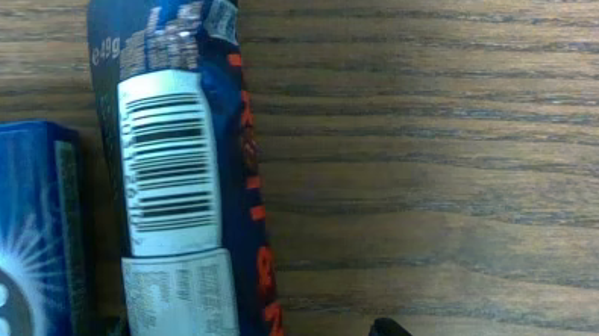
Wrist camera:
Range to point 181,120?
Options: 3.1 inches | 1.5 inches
3.1 inches
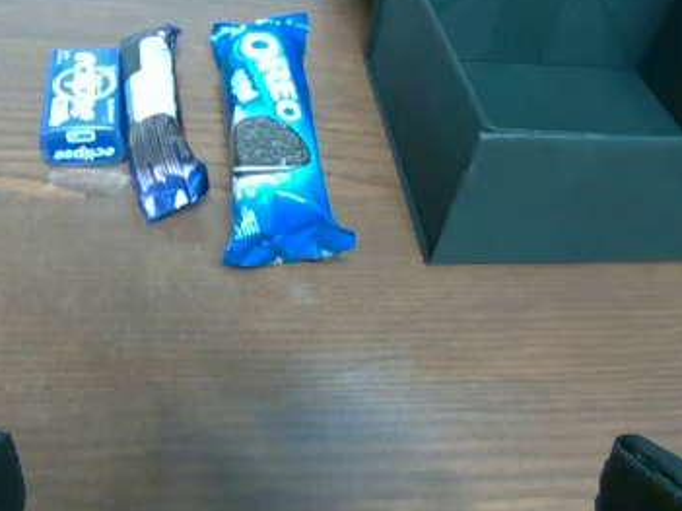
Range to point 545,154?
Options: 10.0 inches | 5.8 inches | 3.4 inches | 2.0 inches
10.0 inches
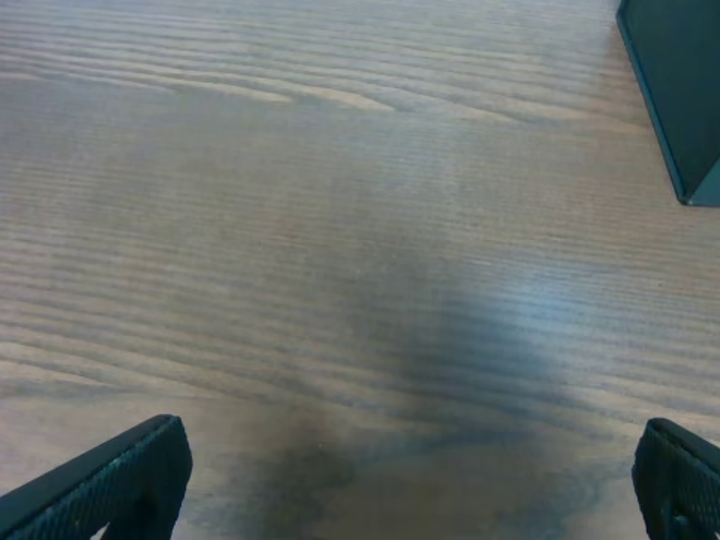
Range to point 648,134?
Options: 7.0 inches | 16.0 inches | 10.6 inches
10.6 inches
